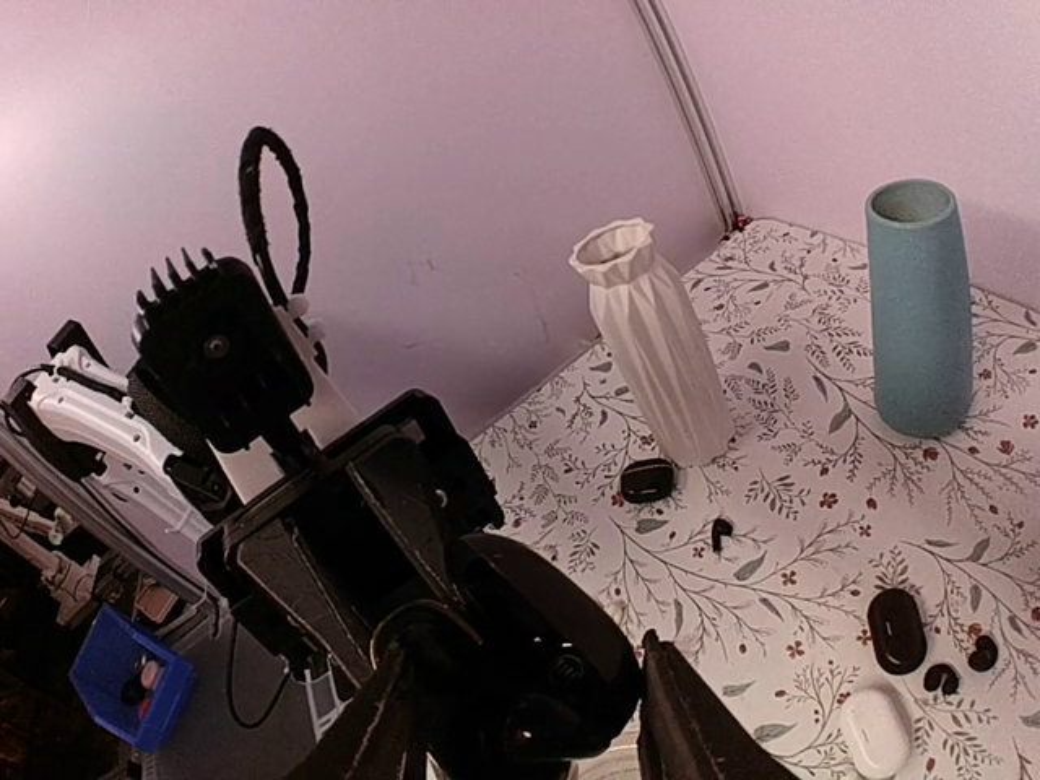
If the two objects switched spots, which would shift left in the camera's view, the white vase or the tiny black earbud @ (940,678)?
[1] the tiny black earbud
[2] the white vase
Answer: [1]
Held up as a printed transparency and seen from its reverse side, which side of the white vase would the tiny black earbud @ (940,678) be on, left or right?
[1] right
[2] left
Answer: [2]
